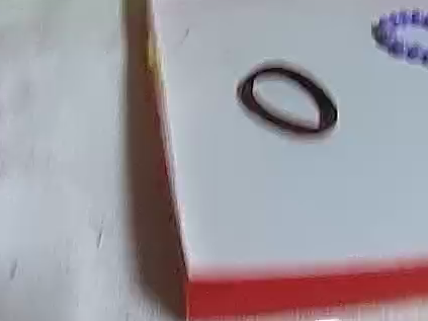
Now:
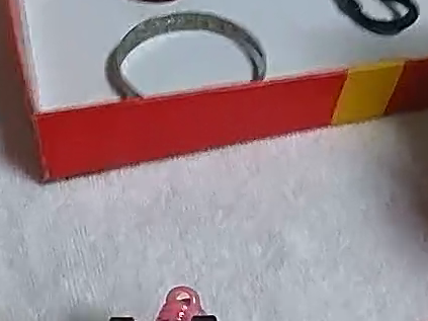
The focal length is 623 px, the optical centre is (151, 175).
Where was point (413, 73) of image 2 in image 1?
out of view
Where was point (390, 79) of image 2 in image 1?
out of view
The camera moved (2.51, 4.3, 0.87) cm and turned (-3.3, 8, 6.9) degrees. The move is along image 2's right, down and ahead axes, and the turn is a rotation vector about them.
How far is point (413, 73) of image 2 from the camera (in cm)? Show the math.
Match in image 1: out of view, so can't triangulate
Estimated depth ≈ 22.6 cm
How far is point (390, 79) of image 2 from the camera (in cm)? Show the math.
Match in image 1: out of view, so can't triangulate
Estimated depth ≈ 22.5 cm
